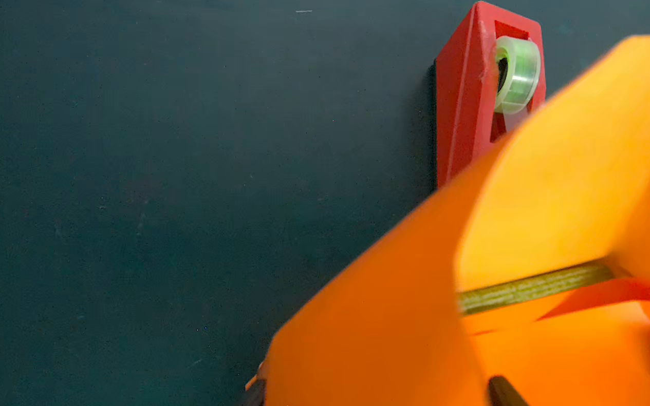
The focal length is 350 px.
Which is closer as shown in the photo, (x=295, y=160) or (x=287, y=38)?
(x=295, y=160)

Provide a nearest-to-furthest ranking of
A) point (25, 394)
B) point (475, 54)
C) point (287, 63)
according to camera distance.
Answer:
1. point (25, 394)
2. point (475, 54)
3. point (287, 63)

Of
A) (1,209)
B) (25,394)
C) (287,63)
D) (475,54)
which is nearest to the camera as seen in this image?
(25,394)

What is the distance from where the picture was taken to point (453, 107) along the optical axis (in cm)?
24.9

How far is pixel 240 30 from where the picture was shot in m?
0.272

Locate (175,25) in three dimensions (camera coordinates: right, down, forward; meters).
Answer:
(-0.102, -0.116, 0.263)

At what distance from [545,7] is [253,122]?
352 millimetres

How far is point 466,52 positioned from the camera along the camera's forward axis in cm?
24.2

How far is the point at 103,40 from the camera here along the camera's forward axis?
25.0 cm

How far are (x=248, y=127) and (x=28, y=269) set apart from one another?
0.445 ft

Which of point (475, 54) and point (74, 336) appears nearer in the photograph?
point (74, 336)

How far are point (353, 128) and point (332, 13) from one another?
0.101 metres

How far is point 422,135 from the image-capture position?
0.895ft

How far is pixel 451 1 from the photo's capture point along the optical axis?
12.93 inches

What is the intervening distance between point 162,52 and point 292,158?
109 mm

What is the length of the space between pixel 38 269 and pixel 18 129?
7.7 centimetres

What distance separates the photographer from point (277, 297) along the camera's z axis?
0.216 meters

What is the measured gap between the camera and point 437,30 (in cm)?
31.3

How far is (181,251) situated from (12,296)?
76mm

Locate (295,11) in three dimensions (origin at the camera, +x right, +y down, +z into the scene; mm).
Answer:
(-22, -144, 287)

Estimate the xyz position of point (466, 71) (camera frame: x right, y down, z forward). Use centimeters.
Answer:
(10.4, -9.0, 24.1)

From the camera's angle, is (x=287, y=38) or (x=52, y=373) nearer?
(x=52, y=373)

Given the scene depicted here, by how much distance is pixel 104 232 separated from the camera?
0.213 m
